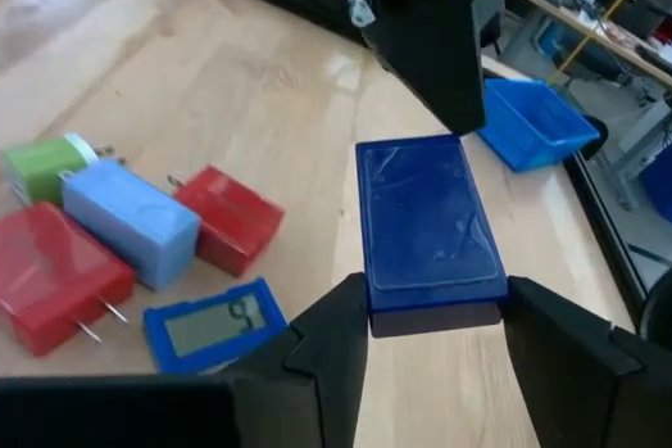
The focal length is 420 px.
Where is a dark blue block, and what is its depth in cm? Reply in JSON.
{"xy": [436, 279], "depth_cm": 10.3}
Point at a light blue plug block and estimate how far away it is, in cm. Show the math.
Pixel: (131, 216)
Edges: (106, 244), (158, 190)
Apparent size = sqrt((158 - 106)**2 + (244 - 190)**2) = 75 px
Actual size ~ 3.6 cm
Distance = focal length * actual size / apparent size = 420 * 3.6 / 75 = 20.2 cm
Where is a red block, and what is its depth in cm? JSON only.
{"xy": [51, 274], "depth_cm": 17.9}
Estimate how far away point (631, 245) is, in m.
2.40
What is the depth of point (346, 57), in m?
0.49
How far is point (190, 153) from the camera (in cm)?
29.2
